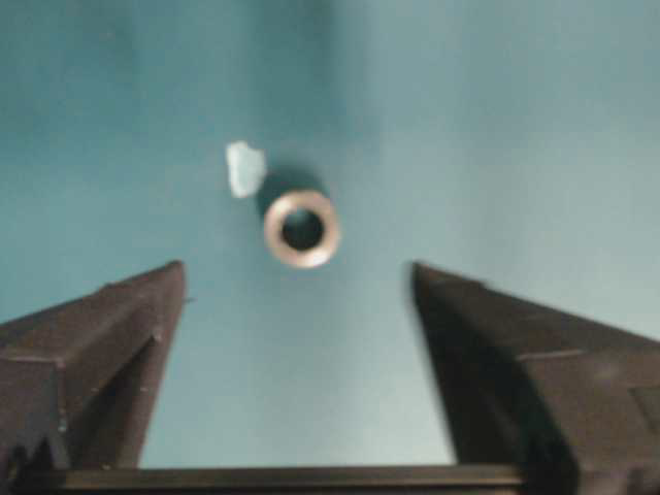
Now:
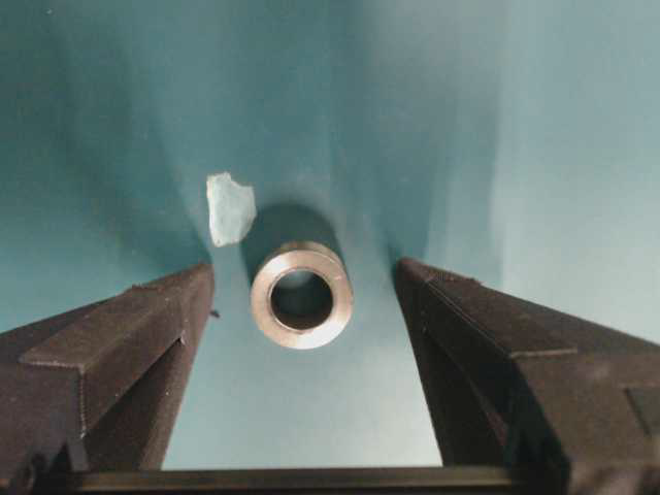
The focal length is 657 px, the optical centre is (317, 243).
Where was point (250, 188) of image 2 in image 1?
[261, 152]
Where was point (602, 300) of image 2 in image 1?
[527, 223]
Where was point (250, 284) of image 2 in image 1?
[261, 220]
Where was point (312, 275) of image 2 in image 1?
[310, 211]
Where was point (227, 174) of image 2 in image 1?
[243, 143]
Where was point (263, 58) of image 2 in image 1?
[264, 56]
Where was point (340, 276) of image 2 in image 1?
[331, 212]
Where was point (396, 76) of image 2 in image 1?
[360, 64]
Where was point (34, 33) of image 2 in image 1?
[103, 48]
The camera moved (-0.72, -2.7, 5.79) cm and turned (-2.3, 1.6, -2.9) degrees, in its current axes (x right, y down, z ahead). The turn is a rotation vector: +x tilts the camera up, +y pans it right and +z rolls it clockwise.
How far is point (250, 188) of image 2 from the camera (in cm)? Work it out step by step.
In image 1: (261, 152)
Lens distortion: small
With the camera's turn undone = (261, 152) rotated by (2.3, -1.6, 2.9) degrees = (247, 121)
Disparity in y = 121 − 188 = -67 px
Pixels from centre = 121 − 243 = -122 px
Depth = (focal length × move down − pixels from centre × move ahead) ÷ disparity = (657 × (-2.7) − (-122) × 5.79) ÷ (-67) = (-1773.9 − (-706.38)) ÷ (-67) = -1067.52 ÷ (-67) = 15.9 cm
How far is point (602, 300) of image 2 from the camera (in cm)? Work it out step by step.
In image 1: (527, 223)
Lens distortion: small
With the camera's turn undone = (527, 223) rotated by (2.3, -1.6, 2.9) degrees = (509, 207)
Disparity in x = 509 − 602 = -93 px
Pixels from centre = 509 − 317 = 192 px
Depth = (focal length × move right − pixels from centre × move ahead) ÷ disparity = (657 × (-0.72) − 192 × 5.79) ÷ (-93) = (-473.04 − 1111.68) ÷ (-93) = -1584.72 ÷ (-93) = 17.0 cm
